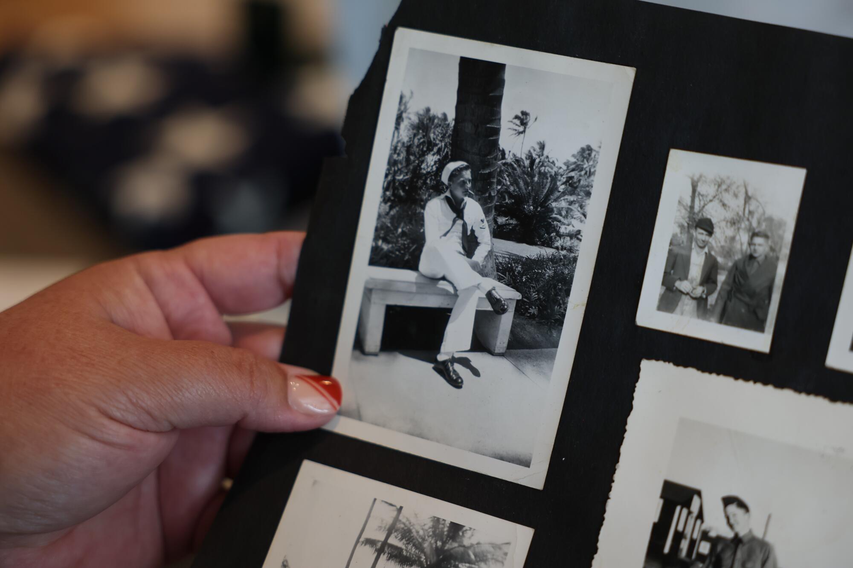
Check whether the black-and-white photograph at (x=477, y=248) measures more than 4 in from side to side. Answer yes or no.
no
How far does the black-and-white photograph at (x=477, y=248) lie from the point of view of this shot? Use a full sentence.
The depth of the black-and-white photograph at (x=477, y=248) is 17.1 cm.
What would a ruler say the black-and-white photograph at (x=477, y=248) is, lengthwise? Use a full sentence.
The longest visible dimension of the black-and-white photograph at (x=477, y=248) is 11.2 cm.
